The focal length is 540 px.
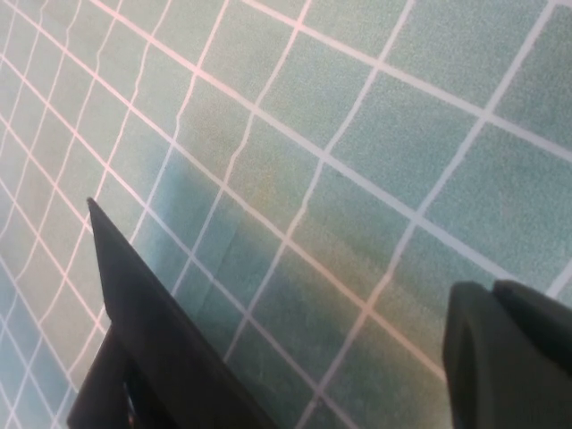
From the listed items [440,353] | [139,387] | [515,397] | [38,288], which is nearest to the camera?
[515,397]

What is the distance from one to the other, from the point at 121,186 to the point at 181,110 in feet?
0.215

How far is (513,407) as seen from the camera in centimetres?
7.4

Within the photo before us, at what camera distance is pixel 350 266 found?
0.715ft

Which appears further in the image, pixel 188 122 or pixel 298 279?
pixel 188 122

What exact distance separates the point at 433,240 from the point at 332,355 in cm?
6.3

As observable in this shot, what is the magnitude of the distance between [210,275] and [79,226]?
0.131 metres

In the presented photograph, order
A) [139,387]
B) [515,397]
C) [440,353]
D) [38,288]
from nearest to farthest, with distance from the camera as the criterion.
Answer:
[515,397] < [440,353] < [139,387] < [38,288]

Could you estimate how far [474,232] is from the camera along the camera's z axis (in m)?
0.187

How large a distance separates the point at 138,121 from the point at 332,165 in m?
0.147

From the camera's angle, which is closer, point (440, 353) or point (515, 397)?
point (515, 397)

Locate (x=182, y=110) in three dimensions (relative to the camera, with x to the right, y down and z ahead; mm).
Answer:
(-55, -63, 295)

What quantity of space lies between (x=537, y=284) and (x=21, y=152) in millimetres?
382

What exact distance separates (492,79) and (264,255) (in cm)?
11.9

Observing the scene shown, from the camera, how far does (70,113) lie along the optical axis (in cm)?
37.5

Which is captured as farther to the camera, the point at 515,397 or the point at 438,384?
the point at 438,384

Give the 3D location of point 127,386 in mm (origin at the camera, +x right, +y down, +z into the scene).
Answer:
(-74, 76, 257)

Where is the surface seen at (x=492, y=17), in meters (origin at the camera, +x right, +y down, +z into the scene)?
(0.073, -0.073, 0.191)

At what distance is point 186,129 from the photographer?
292 mm

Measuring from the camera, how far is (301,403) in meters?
0.228

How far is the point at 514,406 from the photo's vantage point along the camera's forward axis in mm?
74

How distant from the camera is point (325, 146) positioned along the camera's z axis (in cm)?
23.1

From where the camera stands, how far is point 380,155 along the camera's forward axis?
8.40 inches
